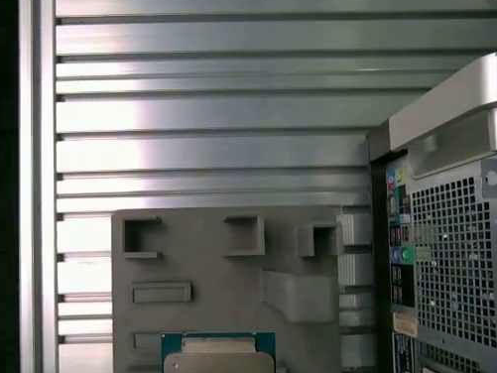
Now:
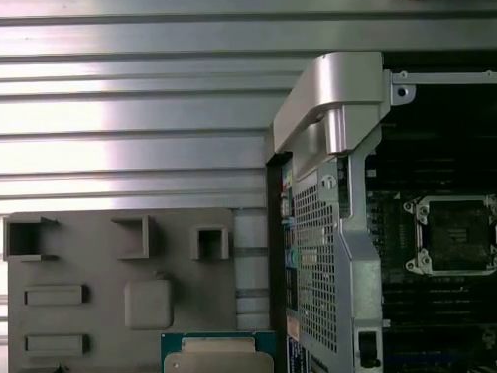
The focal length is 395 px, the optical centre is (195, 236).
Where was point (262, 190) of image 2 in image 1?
[364, 188]
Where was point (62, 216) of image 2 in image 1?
[170, 213]
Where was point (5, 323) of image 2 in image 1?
[108, 321]
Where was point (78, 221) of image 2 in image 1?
[183, 219]
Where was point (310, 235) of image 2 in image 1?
[442, 232]
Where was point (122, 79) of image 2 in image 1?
[223, 77]
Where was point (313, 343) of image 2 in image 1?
[447, 338]
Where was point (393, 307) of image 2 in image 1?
hidden
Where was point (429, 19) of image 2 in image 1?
out of view
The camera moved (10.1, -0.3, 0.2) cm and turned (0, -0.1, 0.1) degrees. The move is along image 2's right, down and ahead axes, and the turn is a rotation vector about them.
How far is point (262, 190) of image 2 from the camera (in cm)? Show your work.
Same point in image 1: (364, 188)
Lens distortion: small
With the camera's turn undone = (364, 188) rotated by (0, 0.1, -0.1) degrees = (365, 188)
Parallax in x = 365 - 262 = 103 px
Pixels from centre = 365 - 195 = 170 px
Depth = (focal length * move right - pixels from centre * move ahead) / parallax = (395 * 10.1 - 170 * 0.2) / 103 = (3989.5 - 34) / 103 = 3955.5 / 103 = 38.4 cm
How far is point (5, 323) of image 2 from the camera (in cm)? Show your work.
Same point in image 1: (108, 321)
Lens distortion: small
With the camera's turn undone = (108, 321) rotated by (0, 0.1, -0.1) degrees = (109, 321)
Parallax in x = 109 - 5 = 104 px
Pixels from centre = 109 - 195 = -86 px
Depth = (focal length * move right - pixels from centre * move ahead) / parallax = (395 * 10.1 - (-86) * 0.2) / 104 = (3989.5 - (-17.2)) / 104 = 4006.7 / 104 = 38.5 cm
